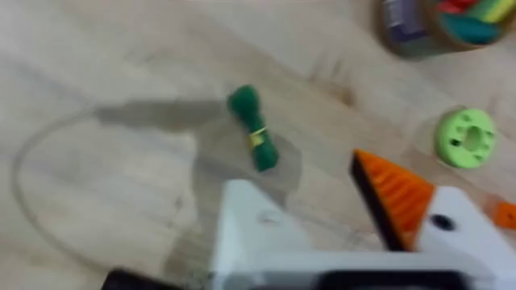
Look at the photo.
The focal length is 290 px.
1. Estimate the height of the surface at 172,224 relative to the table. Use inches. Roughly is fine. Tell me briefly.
Its height is 0 in.
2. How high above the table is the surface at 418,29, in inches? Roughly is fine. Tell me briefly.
It's 3 in up.
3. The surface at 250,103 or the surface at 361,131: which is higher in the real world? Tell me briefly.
The surface at 250,103 is higher.
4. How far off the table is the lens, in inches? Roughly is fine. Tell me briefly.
It's 14 in up.
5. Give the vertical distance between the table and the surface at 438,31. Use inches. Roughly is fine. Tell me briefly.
Its height is 4 in.
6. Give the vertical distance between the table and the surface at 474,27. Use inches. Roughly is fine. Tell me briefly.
It's 4 in up.
